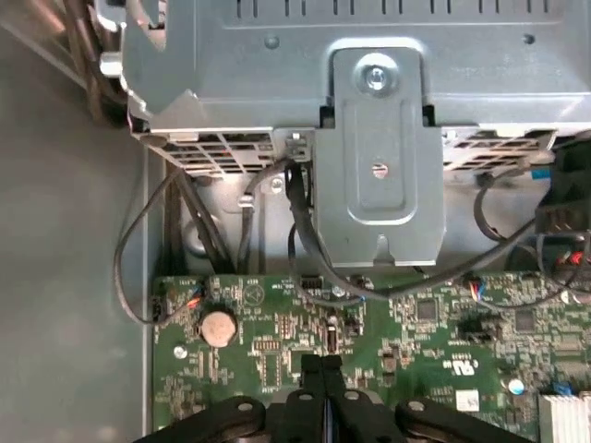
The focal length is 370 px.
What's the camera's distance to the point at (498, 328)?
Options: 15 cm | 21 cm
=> 21 cm
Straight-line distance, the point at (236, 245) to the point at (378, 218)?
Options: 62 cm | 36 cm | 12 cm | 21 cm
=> 12 cm
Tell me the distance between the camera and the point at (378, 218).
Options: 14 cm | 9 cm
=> 14 cm
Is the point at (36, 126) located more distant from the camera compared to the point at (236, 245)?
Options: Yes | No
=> No
